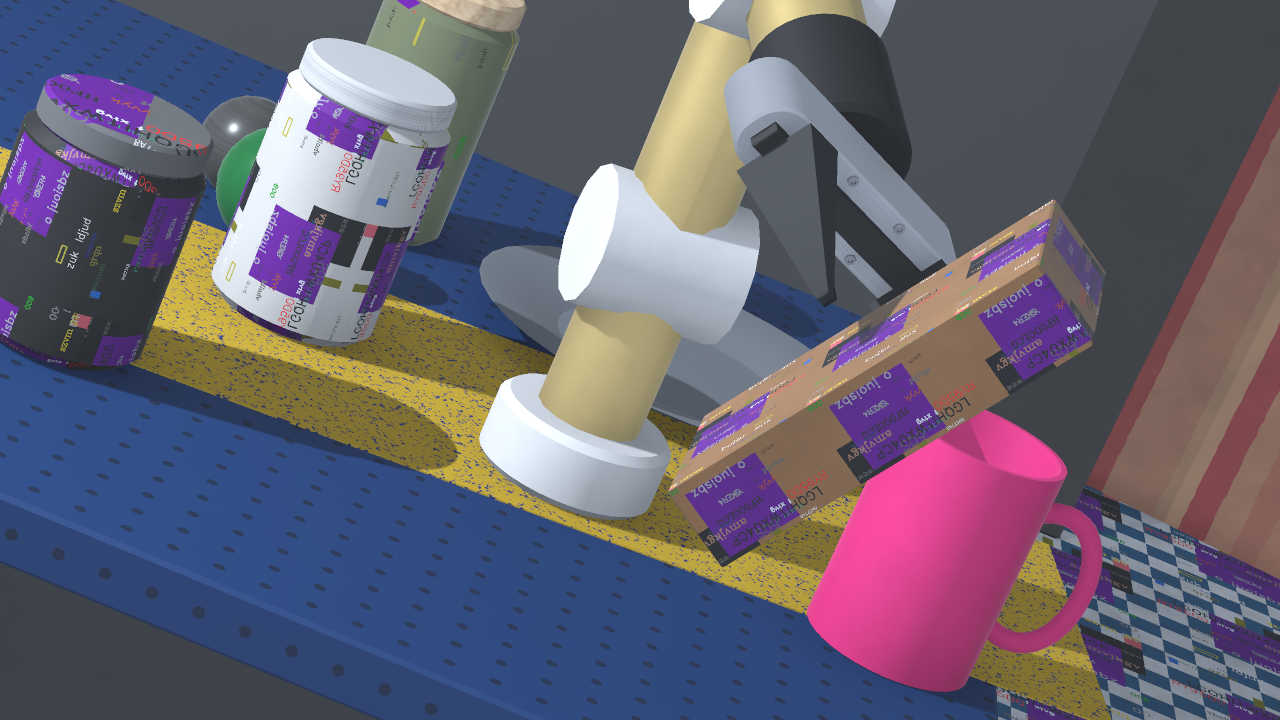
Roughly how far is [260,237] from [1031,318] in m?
0.528

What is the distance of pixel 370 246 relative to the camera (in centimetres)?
171.2

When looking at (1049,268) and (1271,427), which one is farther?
(1271,427)

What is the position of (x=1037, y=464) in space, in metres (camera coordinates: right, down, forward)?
(0.190, 0.050, 1.660)

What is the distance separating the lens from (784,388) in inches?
54.54

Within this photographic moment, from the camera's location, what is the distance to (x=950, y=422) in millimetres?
1325

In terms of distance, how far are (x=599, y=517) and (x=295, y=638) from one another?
0.267 metres

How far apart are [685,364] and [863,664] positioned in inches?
13.29

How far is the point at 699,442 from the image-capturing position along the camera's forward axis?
4.585ft

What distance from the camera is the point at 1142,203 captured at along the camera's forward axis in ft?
14.466

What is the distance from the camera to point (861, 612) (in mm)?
1628

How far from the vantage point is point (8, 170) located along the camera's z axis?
5.138ft

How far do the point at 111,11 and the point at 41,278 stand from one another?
603 millimetres

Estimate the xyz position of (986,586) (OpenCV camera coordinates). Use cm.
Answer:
(16.1, 10.5, 162.1)

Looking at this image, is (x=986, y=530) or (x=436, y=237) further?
(x=436, y=237)

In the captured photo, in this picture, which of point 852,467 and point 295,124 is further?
point 295,124

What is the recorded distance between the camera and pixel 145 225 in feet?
5.093
